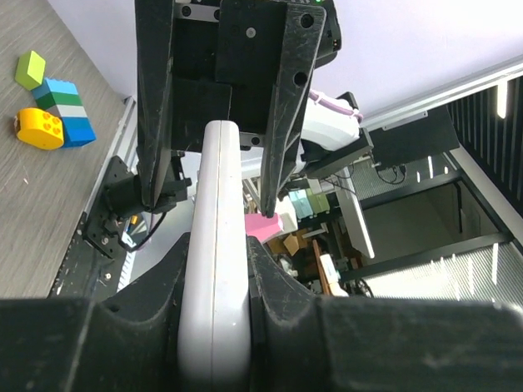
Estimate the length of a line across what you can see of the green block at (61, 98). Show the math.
Real span ≈ 6.3 cm
Endpoints: (37, 102), (78, 97)
Span in the image = √((78 − 37)² + (102 − 97)²) = 41 px
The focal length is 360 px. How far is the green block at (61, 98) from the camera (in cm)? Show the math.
Depth = focal length × real span ÷ span in the image = 360 × 6.3 ÷ 41 = 55.3 cm
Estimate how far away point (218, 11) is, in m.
0.22
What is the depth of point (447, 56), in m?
0.76
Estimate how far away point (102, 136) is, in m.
0.66
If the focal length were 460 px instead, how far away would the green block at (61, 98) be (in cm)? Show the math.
Depth = focal length × real span ÷ span in the image = 460 × 6.3 ÷ 41 = 70.7 cm
